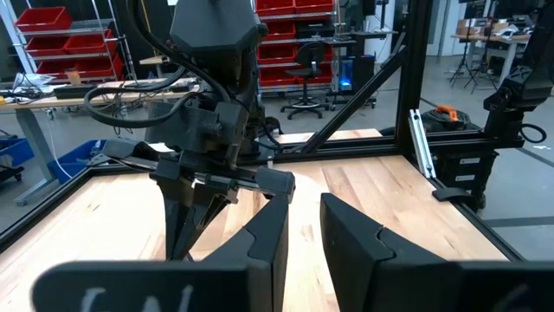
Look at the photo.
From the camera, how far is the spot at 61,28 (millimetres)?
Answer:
3854 millimetres from the camera.
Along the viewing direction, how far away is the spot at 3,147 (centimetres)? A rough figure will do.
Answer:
I'd say 265 centimetres.
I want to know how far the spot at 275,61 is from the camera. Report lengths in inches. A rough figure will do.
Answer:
It's 153 inches away.
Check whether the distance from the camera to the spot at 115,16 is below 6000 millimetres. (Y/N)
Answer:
Y
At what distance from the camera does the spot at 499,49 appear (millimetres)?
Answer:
It's about 3916 millimetres away.
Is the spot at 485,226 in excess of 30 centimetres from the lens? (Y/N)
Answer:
Y
